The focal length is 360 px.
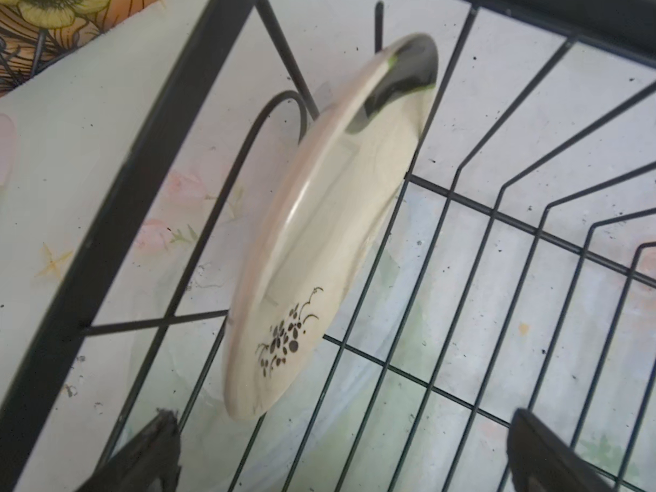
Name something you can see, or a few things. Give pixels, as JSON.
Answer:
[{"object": "cream plate", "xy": [322, 234]}]

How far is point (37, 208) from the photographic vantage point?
261mm

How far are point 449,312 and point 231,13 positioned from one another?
189 millimetres

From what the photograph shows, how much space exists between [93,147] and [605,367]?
0.356 m

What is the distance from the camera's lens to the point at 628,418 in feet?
0.683

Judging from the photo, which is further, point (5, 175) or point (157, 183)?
point (5, 175)

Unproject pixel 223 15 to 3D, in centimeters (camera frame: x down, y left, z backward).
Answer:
(-5.5, 2.6, -9.1)

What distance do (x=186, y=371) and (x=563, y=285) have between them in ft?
0.787

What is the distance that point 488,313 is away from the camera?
0.220 m

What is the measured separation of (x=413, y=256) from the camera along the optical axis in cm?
22.7

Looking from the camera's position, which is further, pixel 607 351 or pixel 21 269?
pixel 21 269

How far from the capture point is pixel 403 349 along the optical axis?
0.225 m

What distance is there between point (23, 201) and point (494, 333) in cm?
32.4

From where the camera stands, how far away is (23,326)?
25.6 cm

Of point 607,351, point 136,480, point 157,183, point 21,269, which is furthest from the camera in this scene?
point 21,269

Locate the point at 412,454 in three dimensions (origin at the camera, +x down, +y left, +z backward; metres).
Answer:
(0.116, -0.051, -0.221)

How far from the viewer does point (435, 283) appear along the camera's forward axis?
8.86 inches

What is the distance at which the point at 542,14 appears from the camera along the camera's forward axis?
0.083 meters
